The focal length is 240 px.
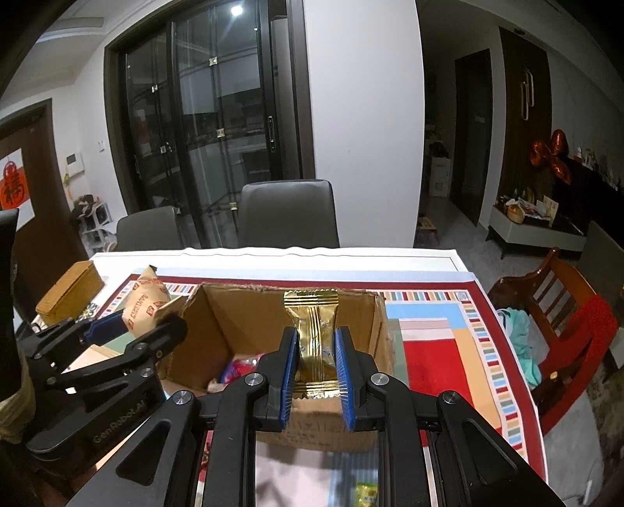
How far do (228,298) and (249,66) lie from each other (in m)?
1.41

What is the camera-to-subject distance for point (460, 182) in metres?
2.68

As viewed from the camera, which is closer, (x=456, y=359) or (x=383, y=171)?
(x=456, y=359)

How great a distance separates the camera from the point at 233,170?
1.40 meters

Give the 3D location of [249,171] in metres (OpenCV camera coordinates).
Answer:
(-0.421, -0.611, 1.394)

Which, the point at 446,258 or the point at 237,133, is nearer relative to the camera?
the point at 446,258

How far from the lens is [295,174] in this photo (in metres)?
1.36

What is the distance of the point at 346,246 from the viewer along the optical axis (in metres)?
1.49

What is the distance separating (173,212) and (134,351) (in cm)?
84.7

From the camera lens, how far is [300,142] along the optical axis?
1.16 meters

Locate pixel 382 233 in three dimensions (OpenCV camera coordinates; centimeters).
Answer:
(40.5, -21.5, 140.6)

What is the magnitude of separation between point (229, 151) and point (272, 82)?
1.690ft

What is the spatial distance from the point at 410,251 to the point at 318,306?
54.6cm

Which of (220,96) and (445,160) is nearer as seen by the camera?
(220,96)

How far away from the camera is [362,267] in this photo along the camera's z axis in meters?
0.56

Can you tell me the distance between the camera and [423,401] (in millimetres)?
66

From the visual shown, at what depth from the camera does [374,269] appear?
55.2 centimetres

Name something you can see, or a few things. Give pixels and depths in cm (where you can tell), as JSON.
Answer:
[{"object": "slim gold snack packet", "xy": [315, 332], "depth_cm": 12.0}, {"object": "wooden chair", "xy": [562, 312]}, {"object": "green sweet", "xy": [367, 493]}]
